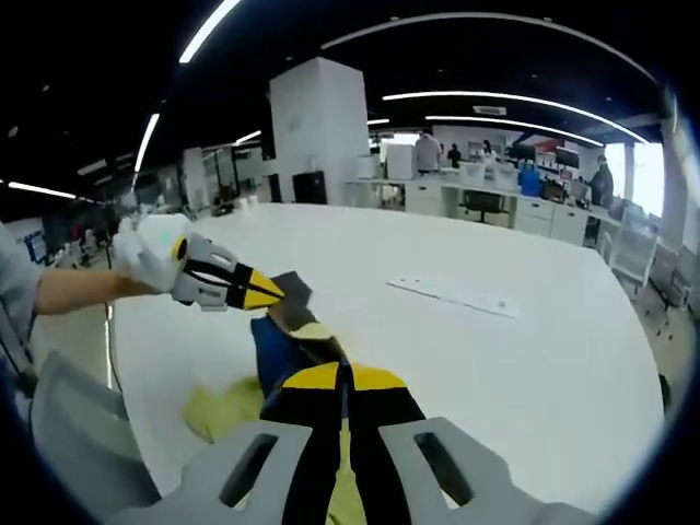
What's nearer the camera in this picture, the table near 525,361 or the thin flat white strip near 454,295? table
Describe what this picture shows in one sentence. In an office, two grey and black grippers with yellow tips are working with some cloths on a large white table, with people and desks in the background.
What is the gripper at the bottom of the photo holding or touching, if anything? It appears to be touching or gripping the bunch of coloured cloth on the table.
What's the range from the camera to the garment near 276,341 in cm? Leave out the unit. 35.4
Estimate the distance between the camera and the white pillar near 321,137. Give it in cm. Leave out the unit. 263.5
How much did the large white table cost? Can't tell from the photo.
